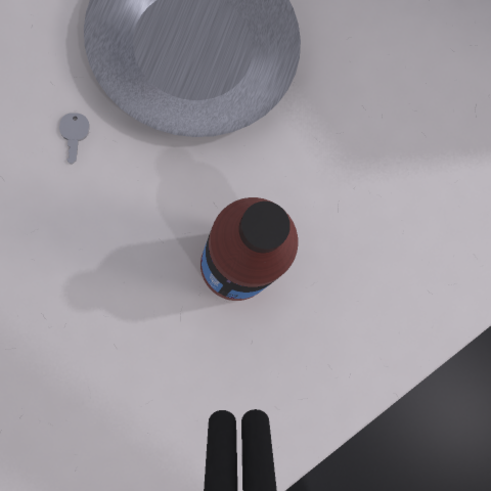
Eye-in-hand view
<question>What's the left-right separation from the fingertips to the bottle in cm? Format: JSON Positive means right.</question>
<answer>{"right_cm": 0.9}</answer>
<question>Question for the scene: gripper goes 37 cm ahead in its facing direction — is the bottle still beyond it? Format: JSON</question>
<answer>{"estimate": false}</answer>
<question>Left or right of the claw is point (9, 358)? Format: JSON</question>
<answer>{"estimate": "left"}</answer>
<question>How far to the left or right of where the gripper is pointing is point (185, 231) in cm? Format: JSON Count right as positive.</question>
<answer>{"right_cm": -4.0}</answer>
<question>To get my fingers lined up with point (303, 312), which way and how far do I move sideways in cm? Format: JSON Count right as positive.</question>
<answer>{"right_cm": 5.9}</answer>
